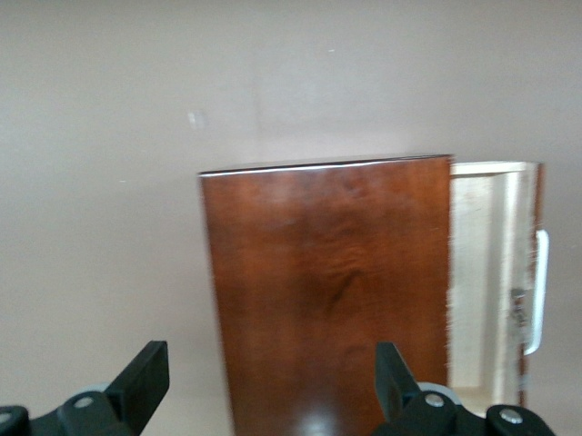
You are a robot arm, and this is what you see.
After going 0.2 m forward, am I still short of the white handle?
Yes
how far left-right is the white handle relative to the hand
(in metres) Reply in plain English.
My estimate is 0.297 m right.
